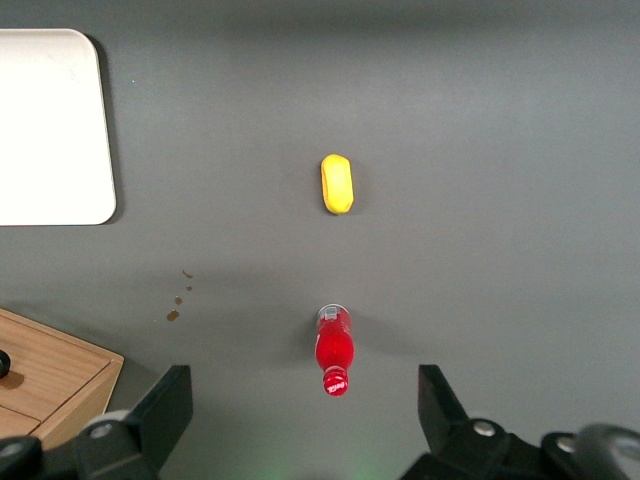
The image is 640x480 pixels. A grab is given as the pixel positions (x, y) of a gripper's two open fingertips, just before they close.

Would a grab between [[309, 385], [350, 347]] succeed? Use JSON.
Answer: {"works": true}

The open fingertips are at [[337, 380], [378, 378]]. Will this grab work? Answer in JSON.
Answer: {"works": false, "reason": "finger_hits_object"}

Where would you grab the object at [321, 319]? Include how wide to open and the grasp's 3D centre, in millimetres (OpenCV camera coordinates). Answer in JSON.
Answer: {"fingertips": [[313, 367], [354, 364]], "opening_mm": 50, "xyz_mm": [11, 151, 461]}

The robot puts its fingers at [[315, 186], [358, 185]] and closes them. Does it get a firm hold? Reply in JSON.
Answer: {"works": true}

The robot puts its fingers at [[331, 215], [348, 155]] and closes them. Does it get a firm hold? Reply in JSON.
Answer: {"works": true}

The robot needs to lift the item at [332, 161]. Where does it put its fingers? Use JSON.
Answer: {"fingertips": [[316, 185], [357, 182]]}

